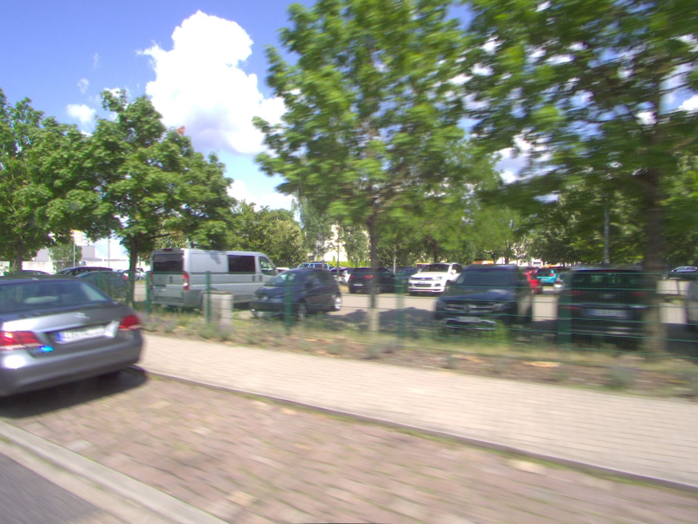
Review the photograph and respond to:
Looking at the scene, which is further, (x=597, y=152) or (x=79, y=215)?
(x=79, y=215)

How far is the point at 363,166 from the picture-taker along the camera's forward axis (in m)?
7.16

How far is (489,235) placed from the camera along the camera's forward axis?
22355mm

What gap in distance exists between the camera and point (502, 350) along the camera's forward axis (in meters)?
7.19

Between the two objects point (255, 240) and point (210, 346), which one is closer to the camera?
point (210, 346)

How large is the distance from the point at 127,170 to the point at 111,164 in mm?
495

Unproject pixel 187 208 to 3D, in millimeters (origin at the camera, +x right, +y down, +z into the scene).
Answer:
(-6287, -2014, 16539)

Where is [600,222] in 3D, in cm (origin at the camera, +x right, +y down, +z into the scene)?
(533, -81, 925)

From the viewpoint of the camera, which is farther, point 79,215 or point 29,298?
point 79,215

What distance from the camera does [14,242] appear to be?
18.7 meters

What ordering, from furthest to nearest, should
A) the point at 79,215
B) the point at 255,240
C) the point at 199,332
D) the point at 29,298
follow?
1. the point at 255,240
2. the point at 79,215
3. the point at 199,332
4. the point at 29,298

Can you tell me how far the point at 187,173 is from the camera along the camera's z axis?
14.1m

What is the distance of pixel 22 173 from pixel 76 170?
7.44 meters

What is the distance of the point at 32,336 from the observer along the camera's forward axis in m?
4.47

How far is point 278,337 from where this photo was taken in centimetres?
753

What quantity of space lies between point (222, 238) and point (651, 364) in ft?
40.9

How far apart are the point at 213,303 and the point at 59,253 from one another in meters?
55.4

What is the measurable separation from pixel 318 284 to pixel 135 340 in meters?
3.57

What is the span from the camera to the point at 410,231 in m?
23.4

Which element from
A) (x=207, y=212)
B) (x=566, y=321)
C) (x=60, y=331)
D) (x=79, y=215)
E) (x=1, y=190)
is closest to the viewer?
(x=60, y=331)

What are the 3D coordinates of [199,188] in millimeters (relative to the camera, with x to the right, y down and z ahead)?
(-4862, -2291, 13797)

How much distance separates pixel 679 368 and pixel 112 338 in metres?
8.47

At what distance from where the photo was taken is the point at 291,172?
8098 millimetres
